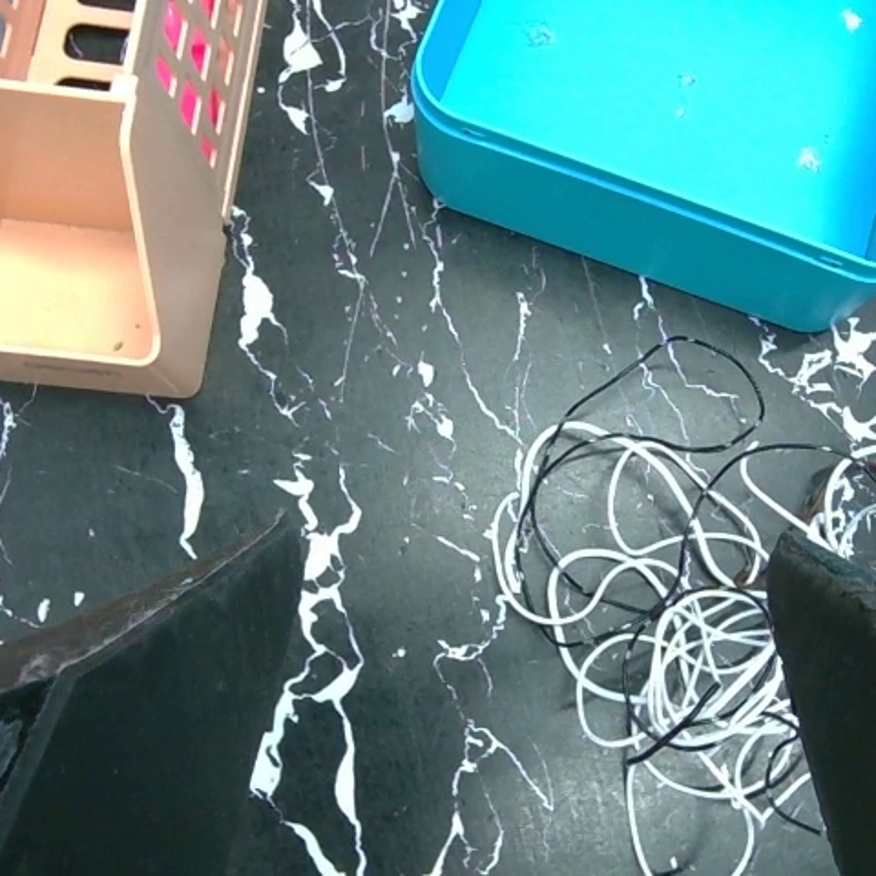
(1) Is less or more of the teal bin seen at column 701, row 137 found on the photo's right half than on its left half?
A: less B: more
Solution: B
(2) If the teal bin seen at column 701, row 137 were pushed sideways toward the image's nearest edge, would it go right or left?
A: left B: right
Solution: B
